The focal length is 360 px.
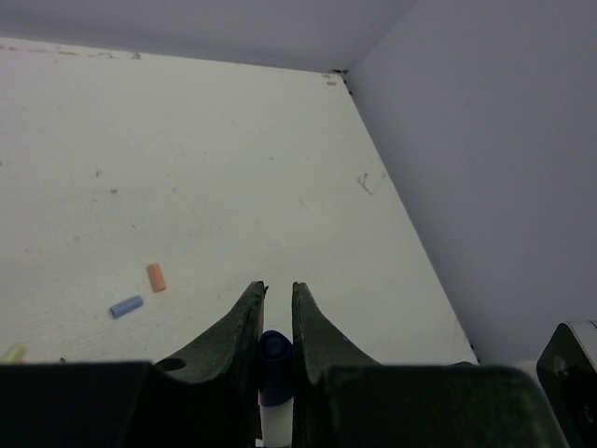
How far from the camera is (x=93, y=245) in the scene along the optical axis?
38.7 centimetres

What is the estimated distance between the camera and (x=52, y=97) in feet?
1.380

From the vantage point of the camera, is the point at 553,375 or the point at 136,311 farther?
the point at 136,311

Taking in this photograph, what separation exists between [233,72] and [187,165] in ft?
0.722

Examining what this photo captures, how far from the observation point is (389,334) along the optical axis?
593mm

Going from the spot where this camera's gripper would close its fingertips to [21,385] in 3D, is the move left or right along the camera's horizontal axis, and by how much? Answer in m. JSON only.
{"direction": "left", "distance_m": 0.017}

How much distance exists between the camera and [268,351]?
11.8 centimetres

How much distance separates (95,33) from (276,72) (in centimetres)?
30.4

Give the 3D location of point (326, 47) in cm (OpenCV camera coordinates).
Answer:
(4.5, -36.0, 72.5)

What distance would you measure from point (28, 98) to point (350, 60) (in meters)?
0.620

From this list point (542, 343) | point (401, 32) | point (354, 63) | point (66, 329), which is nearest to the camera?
point (66, 329)

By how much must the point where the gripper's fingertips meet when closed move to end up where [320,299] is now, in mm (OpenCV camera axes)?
(32, 82, 390)

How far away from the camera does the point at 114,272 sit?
0.388 m

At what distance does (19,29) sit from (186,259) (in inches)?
13.35

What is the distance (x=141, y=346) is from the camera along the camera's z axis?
1.235 feet

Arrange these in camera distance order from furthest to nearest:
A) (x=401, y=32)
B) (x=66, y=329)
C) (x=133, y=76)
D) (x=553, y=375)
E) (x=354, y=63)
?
(x=354, y=63) > (x=401, y=32) > (x=133, y=76) > (x=66, y=329) > (x=553, y=375)

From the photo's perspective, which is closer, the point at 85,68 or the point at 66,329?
the point at 66,329

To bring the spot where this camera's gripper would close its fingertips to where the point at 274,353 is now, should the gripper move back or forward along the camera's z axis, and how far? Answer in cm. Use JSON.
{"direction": "back", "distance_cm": 3.1}

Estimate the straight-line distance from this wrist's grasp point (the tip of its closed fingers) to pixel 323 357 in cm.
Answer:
7.4

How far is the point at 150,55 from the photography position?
1.726 feet

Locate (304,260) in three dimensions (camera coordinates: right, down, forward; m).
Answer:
(0.000, 0.051, 0.549)

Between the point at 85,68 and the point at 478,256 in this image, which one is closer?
the point at 85,68

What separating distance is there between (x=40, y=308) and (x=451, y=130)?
0.705m

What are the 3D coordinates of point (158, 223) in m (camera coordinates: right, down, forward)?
(-0.176, -0.004, 0.437)

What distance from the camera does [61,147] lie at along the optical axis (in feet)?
1.330

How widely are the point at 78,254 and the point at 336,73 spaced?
0.666m

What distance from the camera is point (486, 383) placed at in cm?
3.3
